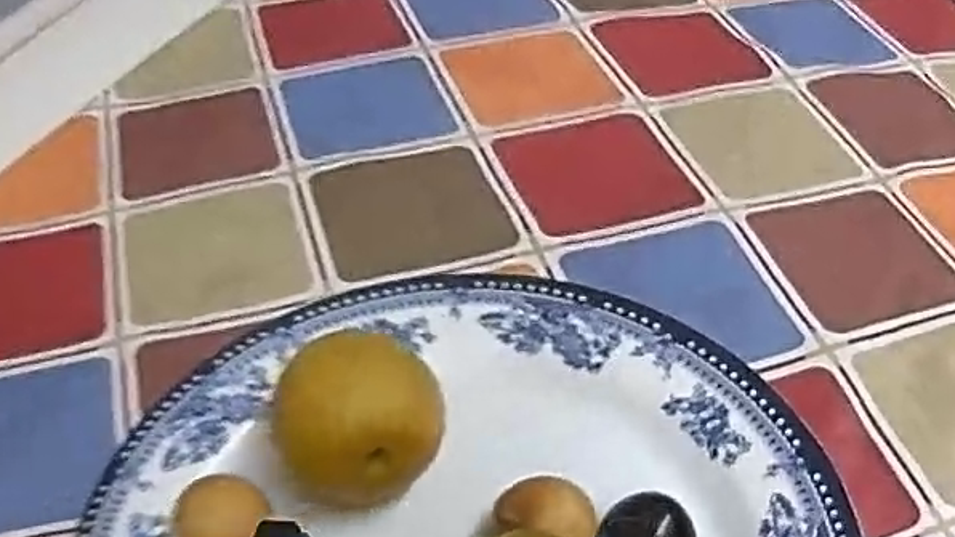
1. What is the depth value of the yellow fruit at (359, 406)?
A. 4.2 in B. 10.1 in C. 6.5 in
B.
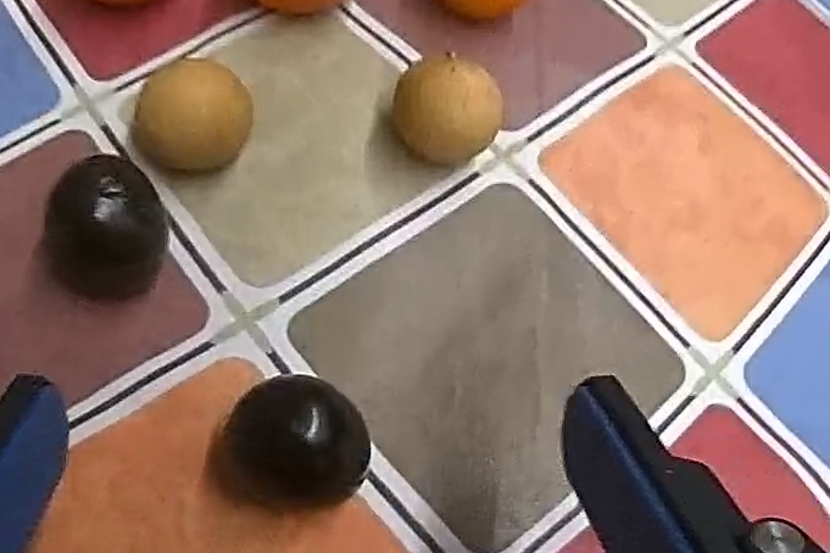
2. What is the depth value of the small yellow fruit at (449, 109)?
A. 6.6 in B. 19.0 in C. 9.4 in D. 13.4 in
A.
